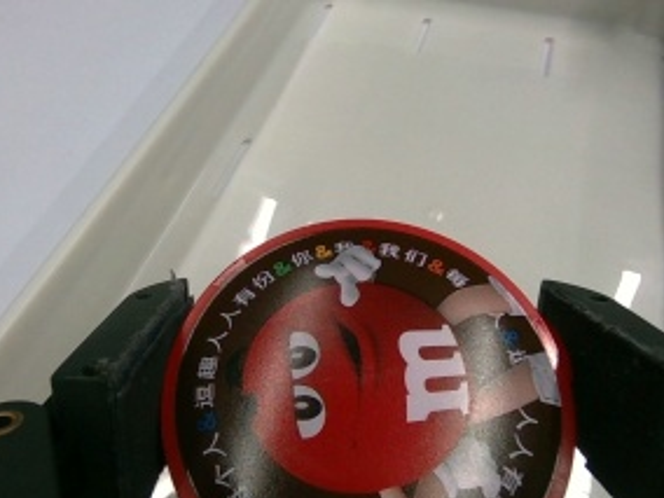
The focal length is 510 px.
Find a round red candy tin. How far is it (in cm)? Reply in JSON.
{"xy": [370, 438], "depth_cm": 7.3}
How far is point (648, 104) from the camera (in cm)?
23.2
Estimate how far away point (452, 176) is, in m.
0.212
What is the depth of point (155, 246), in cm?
19.3
